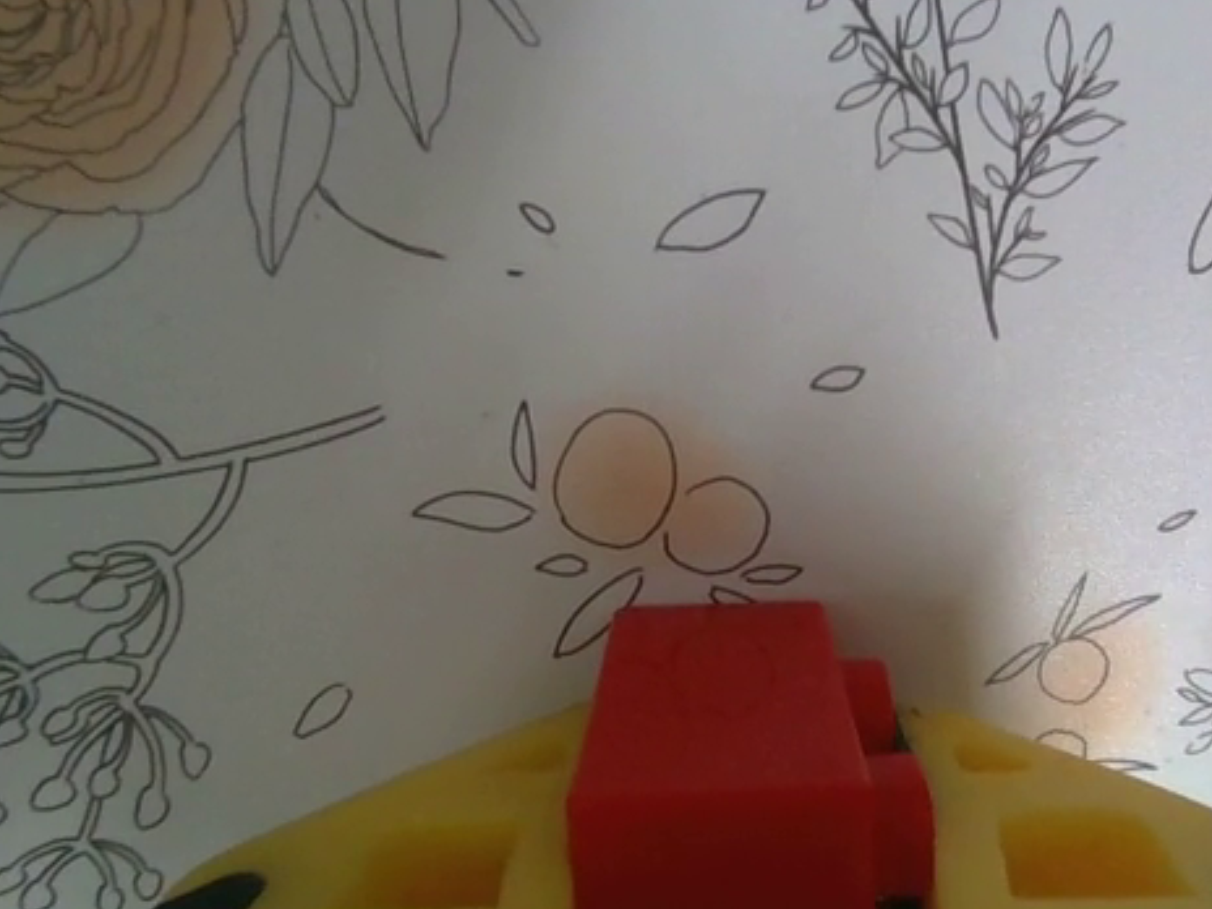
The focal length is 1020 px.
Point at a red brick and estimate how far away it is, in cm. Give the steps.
Location: (717, 737)
Endpoints: (568, 807), (928, 807)
Span in the image = 928 - 568 = 360 px
Real span ≈ 2.4 cm
Depth = focal length × real span / span in the image = 1020 × 2.4 / 360 = 6.8 cm
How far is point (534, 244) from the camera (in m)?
0.09
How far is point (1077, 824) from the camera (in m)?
0.07
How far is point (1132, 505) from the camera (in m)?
0.09
